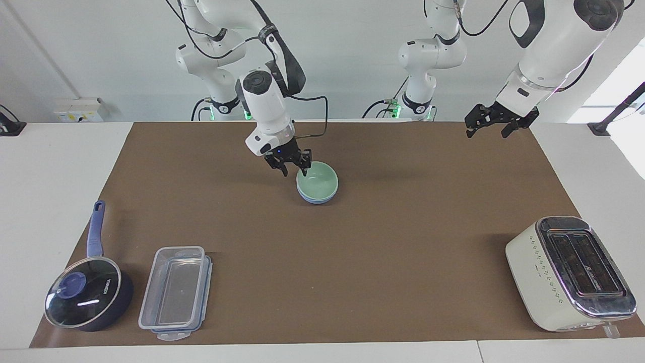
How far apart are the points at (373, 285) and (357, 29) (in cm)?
129.0
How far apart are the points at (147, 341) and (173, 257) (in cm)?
21.8
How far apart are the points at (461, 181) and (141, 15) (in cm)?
162.4
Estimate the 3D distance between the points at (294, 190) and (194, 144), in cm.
43.6
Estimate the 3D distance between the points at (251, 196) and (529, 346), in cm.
88.8
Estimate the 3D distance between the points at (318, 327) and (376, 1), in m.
1.442
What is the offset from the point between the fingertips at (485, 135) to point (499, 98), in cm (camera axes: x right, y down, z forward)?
-7.0, -4.3, -18.5
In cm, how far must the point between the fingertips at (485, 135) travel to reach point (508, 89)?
20.8
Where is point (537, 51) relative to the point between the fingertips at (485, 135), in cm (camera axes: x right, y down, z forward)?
-3.1, -11.4, -23.5
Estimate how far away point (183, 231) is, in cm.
95.5
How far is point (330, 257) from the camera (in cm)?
91.7
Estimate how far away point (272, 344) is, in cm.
77.9
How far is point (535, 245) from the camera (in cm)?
79.3
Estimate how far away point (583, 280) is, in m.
0.739
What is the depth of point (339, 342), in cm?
78.4
